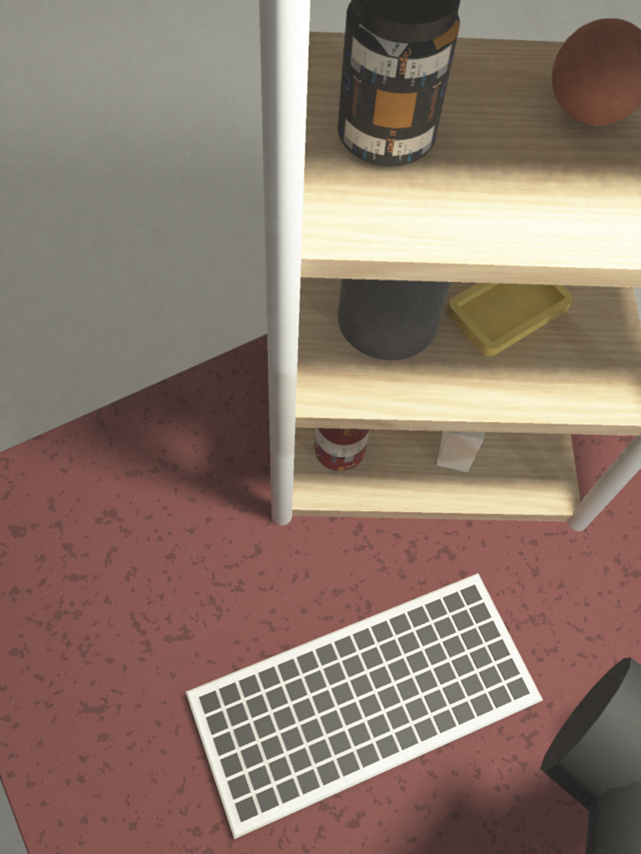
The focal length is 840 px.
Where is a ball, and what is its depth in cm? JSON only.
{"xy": [599, 72], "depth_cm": 50.3}
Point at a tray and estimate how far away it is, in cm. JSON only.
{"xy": [506, 312], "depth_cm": 72.0}
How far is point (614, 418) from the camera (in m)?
0.680
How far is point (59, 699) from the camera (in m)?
0.768
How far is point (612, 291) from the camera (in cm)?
73.9
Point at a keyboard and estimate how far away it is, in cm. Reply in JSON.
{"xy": [358, 702], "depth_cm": 76.5}
